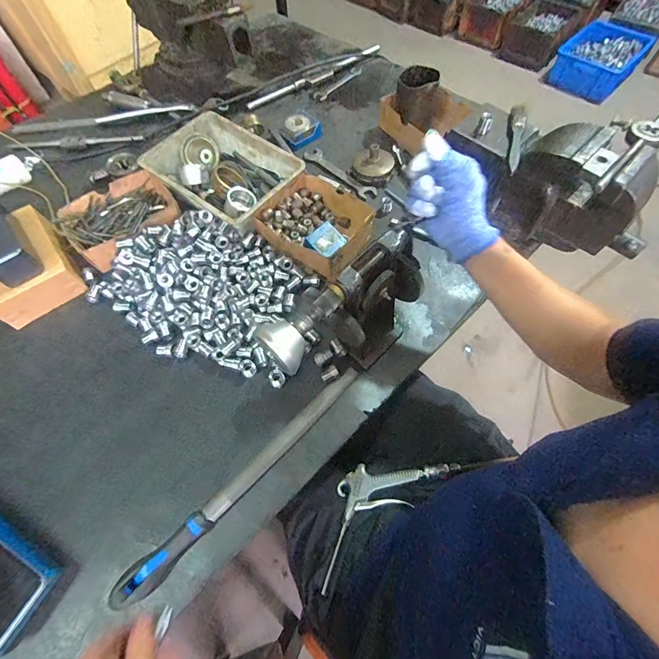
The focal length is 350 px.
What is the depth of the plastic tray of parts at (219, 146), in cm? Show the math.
Edges: (138, 159), (304, 169)
True size ≈ 29.5 cm
Size in pixels = sqrt((304 - 138)^2 + (169 - 159)^2) = 166 px
Distance = focal length * true size / size in pixels = 350 * 29.5 / 166 = 62.2 cm
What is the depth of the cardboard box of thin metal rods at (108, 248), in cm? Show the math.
Edges: (78, 251), (170, 190)
True size ≈ 18.7 cm
Size in pixels = sqrt((170 - 78)^2 + (251 - 190)^2) = 110 px
Distance = focal length * true size / size in pixels = 350 * 18.7 / 110 = 59.5 cm
